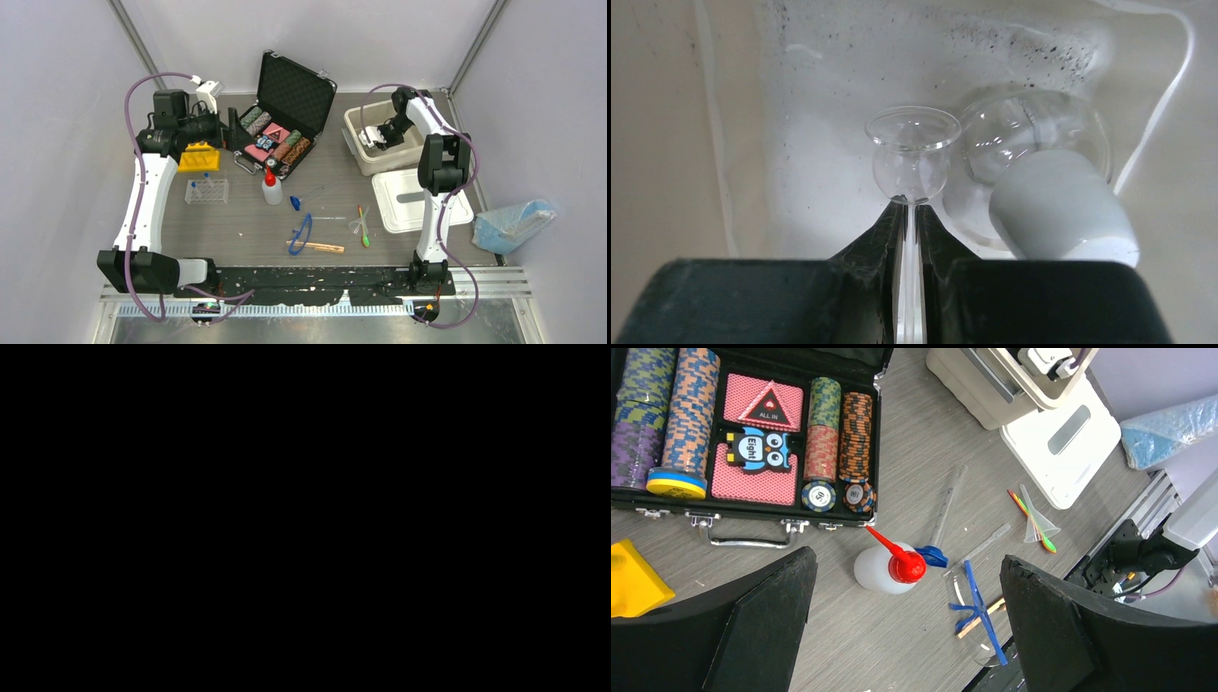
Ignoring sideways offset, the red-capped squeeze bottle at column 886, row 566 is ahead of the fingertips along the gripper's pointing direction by 91 millimetres.
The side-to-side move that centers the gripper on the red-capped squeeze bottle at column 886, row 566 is 26 millimetres to the left.
